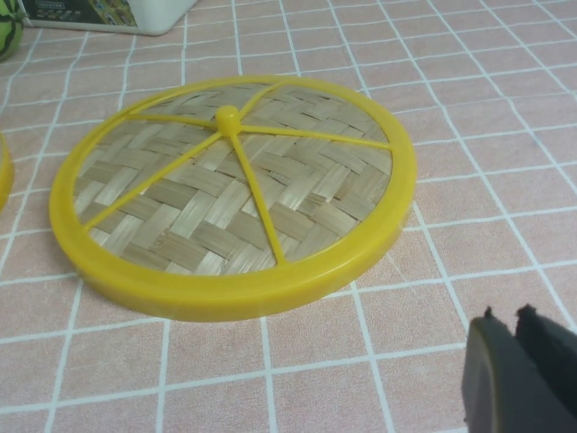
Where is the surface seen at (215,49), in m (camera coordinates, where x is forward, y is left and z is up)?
(0.502, 0.066, 0.153)

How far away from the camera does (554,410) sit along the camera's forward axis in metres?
0.082

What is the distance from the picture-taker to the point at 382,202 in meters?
0.297

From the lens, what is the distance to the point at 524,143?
0.362 m

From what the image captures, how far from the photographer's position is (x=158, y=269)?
0.275 meters

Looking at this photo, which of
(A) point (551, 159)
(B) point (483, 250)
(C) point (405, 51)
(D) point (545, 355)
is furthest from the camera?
(C) point (405, 51)

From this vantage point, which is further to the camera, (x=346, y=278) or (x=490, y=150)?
(x=490, y=150)

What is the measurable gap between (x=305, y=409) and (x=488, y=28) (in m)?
0.397

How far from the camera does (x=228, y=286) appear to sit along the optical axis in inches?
10.43

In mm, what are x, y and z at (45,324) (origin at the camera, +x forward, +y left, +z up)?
(281, 124, -55)

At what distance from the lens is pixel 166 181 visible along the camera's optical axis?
31.3 centimetres

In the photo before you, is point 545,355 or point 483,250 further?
point 483,250

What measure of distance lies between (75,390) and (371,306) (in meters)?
0.145

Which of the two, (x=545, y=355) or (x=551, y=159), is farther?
(x=551, y=159)

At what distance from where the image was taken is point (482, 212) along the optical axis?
0.317 meters

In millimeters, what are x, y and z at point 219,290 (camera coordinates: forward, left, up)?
(264, 34, -36)

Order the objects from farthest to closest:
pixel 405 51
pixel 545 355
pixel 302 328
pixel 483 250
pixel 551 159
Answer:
1. pixel 405 51
2. pixel 551 159
3. pixel 483 250
4. pixel 302 328
5. pixel 545 355

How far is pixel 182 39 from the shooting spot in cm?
52.4

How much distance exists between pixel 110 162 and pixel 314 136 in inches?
5.02

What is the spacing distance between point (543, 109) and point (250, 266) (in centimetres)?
25.4

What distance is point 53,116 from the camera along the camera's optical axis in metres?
0.435

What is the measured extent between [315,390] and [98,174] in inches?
7.50

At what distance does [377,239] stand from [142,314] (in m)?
0.127
